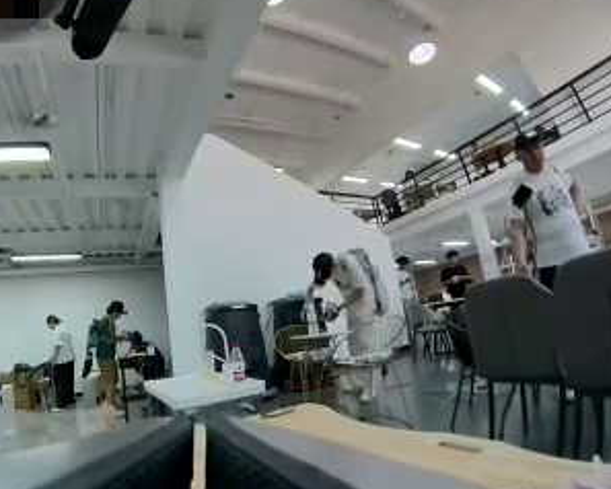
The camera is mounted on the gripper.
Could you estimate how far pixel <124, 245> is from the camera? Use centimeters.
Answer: Approximately 418.2 cm.
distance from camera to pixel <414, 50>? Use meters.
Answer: Depth: 5.295 m.
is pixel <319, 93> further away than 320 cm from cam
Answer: yes
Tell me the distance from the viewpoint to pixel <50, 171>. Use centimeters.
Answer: Looks like 242.5 cm.
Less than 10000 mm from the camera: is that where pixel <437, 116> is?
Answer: yes
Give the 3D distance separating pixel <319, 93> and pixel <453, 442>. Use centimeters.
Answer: ~734.9 cm
